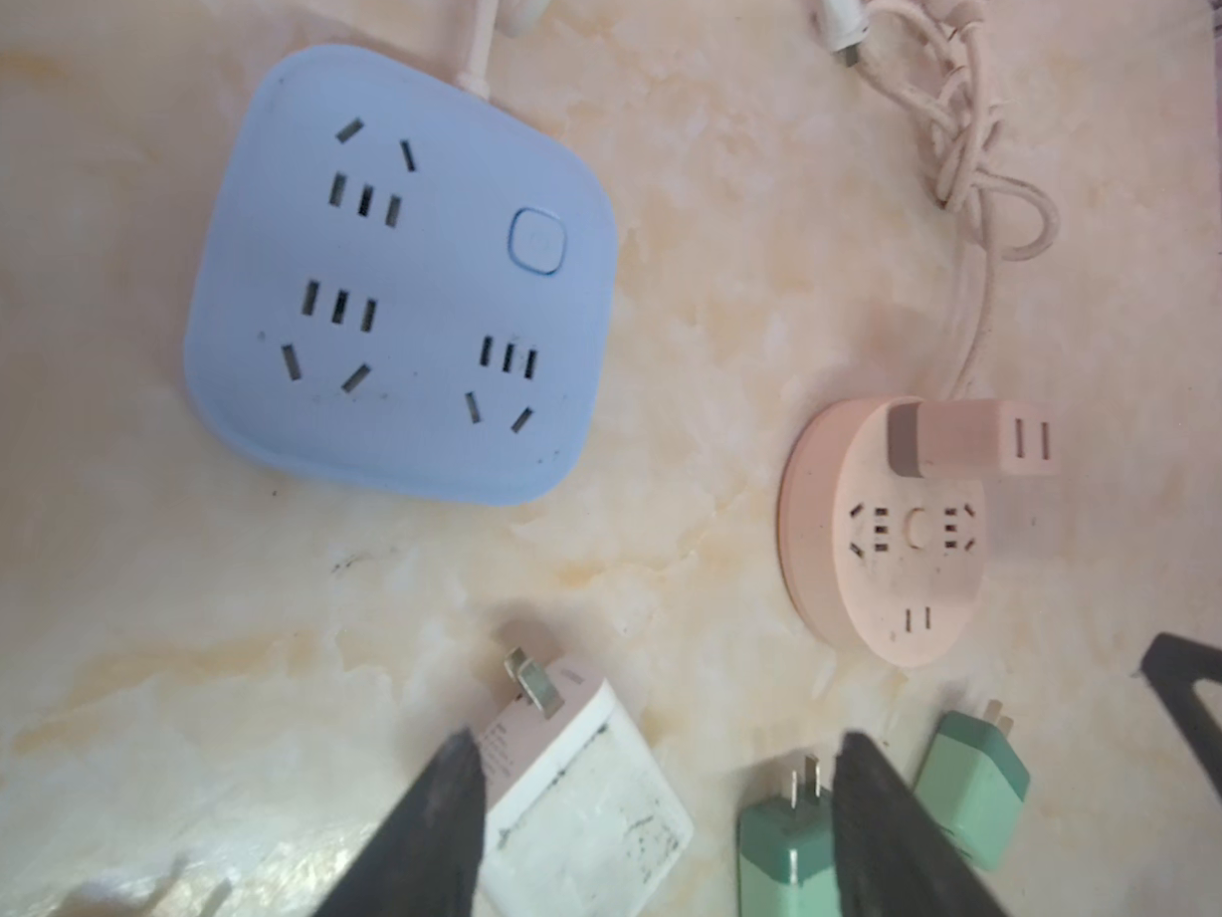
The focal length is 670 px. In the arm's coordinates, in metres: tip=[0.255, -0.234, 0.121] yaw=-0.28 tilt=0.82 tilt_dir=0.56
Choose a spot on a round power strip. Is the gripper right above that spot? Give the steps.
Round power strip: pixel (881, 551)
Spot straight below the gripper: (422, 621)
Error right in the picture ≈ 0.161 m
Error up in the picture ≈ 0.011 m
Picture right, in the arm's axes = (cos(yaw), sin(yaw)) = (cos(-0.28), sin(-0.28)) = (0.961, -0.276)
Picture up, in the arm's axes = (-sin(yaw), cos(yaw)) = (0.276, 0.961)
Move = error right · picture right + error up · picture up = 0.161 · (0.961, -0.276) + 0.011 · (0.276, 0.961) = (0.158, -0.034) m
New position = tip + move = (0.255, -0.234) + (0.158, -0.034) = (0.413, -0.268) m
Distance to move = √(0.158² + (-0.034)²) = 0.162 m
Lined up (within 0.02 m)? 0.162 ≥ 0.02, so no
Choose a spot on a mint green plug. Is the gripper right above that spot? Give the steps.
Mint green plug: pixel (973, 779)
Spot straight below the gripper: (422, 621)
Error right in the picture ≈ 0.228 m
Error up in the picture ≈ -0.085 m
Picture right, in the arm's axes = (cos(yaw), sin(yaw)) = (cos(-0.28), sin(-0.28)) = (0.961, -0.276)
Picture up, in the arm's axes = (-sin(yaw), cos(yaw)) = (0.276, 0.961)
Move = error right · picture right + error up · picture up = 0.228 · (0.961, -0.276) + (-0.085) · (0.276, 0.961) = (0.196, -0.145) m
New position = tip + move = (0.255, -0.234) + (0.196, -0.145) = (0.451, -0.379) m
Distance to move = √(0.196² + (-0.145)²) = 0.244 m
Lined up (within 0.02 m)? 0.244 ≥ 0.02, so no
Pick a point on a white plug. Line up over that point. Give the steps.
White plug: pixel (589, 824)
Spot straight below the gripper: (422, 621)
Error right in the picture ≈ 0.037 m
Error up in the picture ≈ -0.048 m
Picture right, in the arm's axes = (cos(yaw), sin(yaw)) = (cos(-0.28), sin(-0.28)) = (0.961, -0.276)
Picture up, in the arm's axes = (-sin(yaw), cos(yaw)) = (0.276, 0.961)
Move = error right · picture right + error up · picture up = 0.037 · (0.961, -0.276) + (-0.048) · (0.276, 0.961) = (0.022, -0.056) m
New position = tip + move = (0.255, -0.234) + (0.022, -0.056) = (0.277, -0.290) m
Distance to move = √(0.022² + (-0.056)²) = 0.060 m
Lined up to begin with (within 0.02 m)? 0.060 ≥ 0.02, so no
